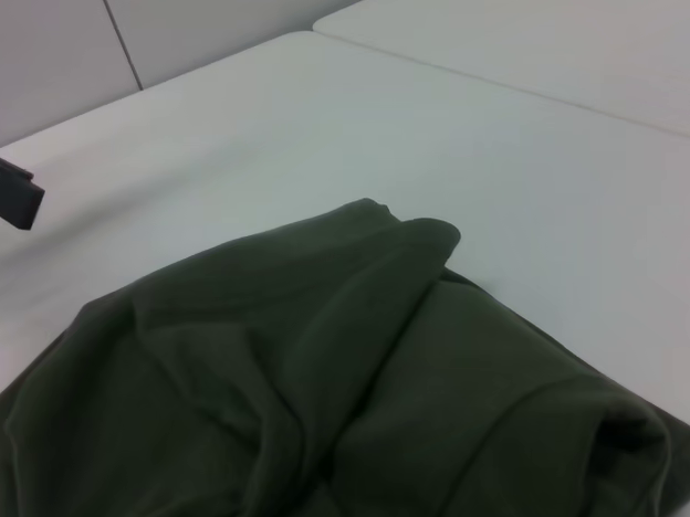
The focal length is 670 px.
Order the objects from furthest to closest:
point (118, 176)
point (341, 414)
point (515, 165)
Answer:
point (118, 176) → point (515, 165) → point (341, 414)

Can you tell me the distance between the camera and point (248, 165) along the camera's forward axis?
548 millimetres

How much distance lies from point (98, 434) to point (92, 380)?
1.03 inches

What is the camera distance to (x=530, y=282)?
34.6cm

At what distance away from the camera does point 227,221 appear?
0.479 meters

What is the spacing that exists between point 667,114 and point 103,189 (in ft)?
1.434

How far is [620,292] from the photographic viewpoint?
12.81 inches

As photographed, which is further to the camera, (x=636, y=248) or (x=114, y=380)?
(x=636, y=248)

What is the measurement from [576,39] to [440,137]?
0.188m

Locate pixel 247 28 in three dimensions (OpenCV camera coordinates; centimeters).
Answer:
(-11.7, -27.6, 80.7)

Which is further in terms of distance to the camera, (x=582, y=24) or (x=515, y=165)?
(x=582, y=24)

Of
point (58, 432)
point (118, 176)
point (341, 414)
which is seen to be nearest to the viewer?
point (341, 414)

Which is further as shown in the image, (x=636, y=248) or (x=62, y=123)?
(x=62, y=123)

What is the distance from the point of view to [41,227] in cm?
53.8

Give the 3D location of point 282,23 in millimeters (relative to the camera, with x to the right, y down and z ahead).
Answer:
(-77, -288, 828)

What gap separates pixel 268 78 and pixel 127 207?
24.3cm

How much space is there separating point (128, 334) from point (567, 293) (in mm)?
212

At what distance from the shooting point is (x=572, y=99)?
0.502m

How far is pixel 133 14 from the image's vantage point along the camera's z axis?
733 mm

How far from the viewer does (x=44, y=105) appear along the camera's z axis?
71.8 centimetres

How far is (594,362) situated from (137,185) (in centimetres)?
40.4

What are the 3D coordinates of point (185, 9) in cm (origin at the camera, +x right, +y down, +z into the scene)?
(-17.9, -28.0, 76.0)

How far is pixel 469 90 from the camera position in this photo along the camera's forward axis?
1.853 feet
